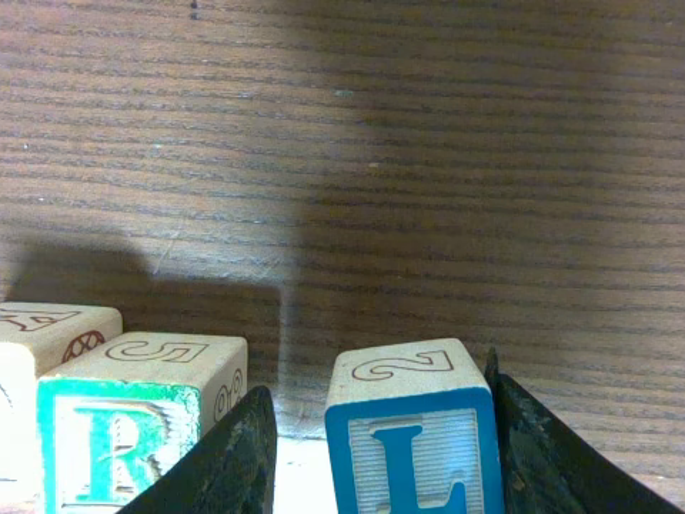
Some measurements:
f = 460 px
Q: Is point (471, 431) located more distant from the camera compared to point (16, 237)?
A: no
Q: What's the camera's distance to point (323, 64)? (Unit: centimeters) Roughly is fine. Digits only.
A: 10
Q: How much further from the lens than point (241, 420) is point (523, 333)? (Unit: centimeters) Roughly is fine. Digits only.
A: 3
